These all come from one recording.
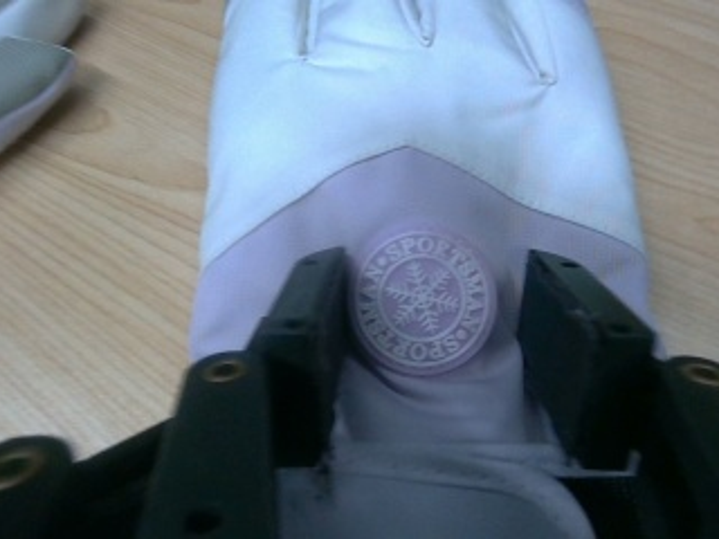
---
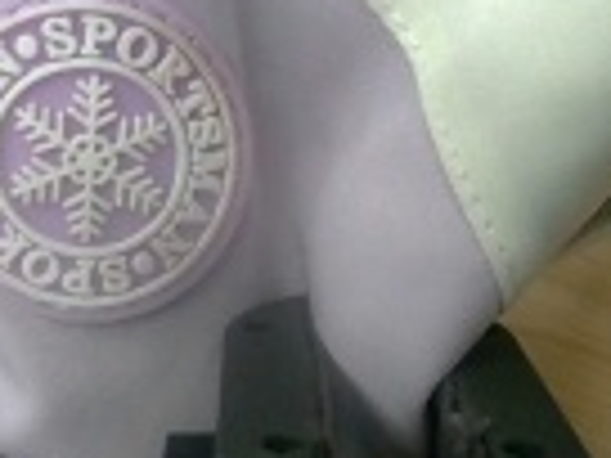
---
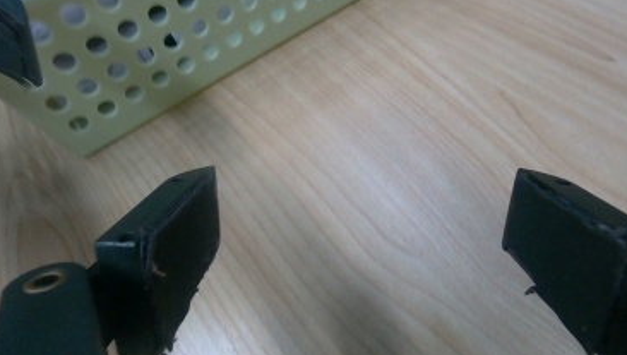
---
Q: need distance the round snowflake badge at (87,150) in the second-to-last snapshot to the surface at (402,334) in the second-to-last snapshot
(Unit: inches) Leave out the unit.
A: 1.3
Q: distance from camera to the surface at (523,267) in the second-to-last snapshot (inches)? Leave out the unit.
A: 3.6
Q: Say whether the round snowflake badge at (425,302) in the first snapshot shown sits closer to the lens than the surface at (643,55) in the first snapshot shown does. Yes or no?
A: Yes
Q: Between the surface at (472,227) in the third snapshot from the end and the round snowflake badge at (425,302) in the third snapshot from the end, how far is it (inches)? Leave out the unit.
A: 0.8
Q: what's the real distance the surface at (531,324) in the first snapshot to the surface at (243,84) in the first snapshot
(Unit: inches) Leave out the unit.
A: 3.2
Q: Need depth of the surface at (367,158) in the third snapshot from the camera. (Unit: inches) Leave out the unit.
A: 7.0
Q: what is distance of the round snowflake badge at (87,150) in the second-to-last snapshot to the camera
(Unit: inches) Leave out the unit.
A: 3.5
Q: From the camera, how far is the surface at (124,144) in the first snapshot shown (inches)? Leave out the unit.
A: 6.5
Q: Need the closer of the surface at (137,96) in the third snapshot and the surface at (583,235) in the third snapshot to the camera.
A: surface at (583,235) in the third snapshot
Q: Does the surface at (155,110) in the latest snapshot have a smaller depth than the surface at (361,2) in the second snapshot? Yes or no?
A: No
